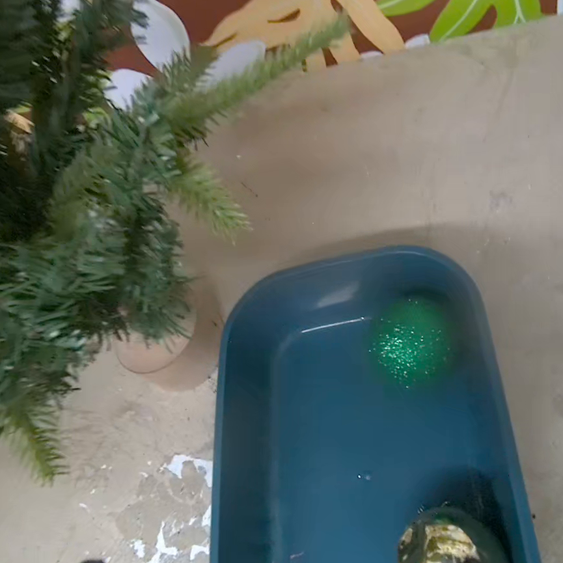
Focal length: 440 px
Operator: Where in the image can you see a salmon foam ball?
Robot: not visible
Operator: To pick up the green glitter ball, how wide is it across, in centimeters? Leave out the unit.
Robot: 5.4
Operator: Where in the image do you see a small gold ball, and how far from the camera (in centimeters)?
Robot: [433, 560], 22.4 cm
